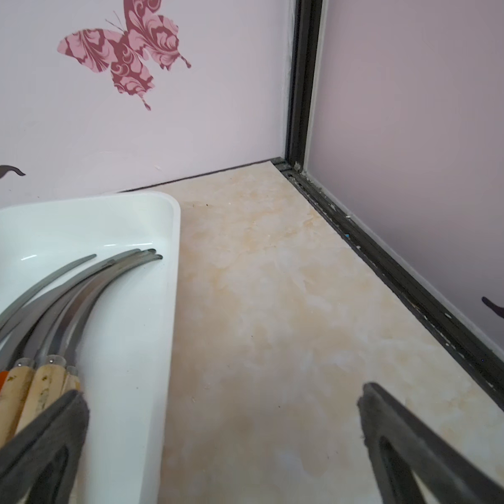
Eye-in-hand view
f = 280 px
Looking at the gripper, is the storage box at (131, 392) off to its left or its right?
Answer: Hmm, left.
After a 20cm push forward along its pointing axis, is the end effector still shy of the storage box at (131, 392)?
Answer: No.
